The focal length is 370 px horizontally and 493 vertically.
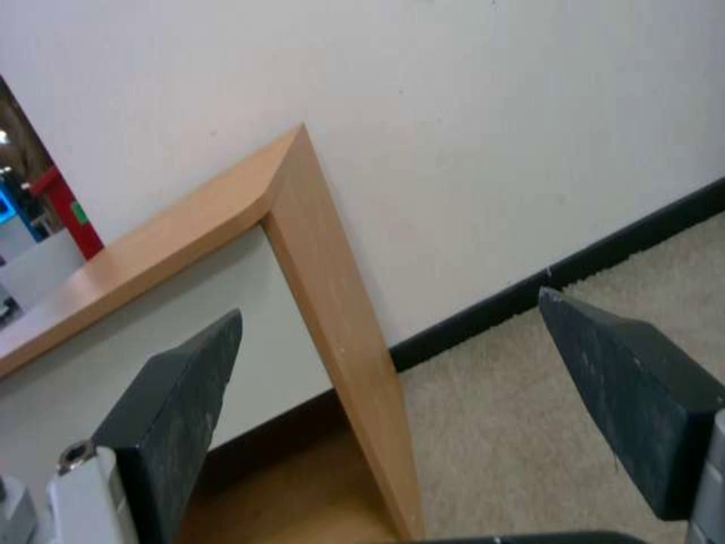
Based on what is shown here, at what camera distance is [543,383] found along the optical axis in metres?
0.65

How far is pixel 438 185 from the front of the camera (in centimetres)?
70.0

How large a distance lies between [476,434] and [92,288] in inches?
22.81

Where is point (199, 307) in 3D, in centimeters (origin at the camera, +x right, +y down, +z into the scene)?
(-15.5, 2.3, 35.1)

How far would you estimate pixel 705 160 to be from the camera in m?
0.72

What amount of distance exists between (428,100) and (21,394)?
2.045 ft

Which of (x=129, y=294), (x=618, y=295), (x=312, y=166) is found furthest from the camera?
(x=618, y=295)

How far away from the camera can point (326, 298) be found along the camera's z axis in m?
0.41

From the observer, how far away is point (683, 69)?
2.166 feet

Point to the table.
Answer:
(325, 264)

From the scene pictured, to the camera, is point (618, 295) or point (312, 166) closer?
point (312, 166)

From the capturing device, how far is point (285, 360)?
0.38 metres

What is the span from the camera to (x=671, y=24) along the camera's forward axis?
2.081ft

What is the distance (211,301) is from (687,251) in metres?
0.86

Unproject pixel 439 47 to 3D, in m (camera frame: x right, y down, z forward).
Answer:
(0.129, -0.286, 0.619)

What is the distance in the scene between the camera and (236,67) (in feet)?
1.99

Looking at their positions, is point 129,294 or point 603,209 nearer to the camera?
point 129,294

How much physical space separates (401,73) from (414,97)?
3.7 centimetres
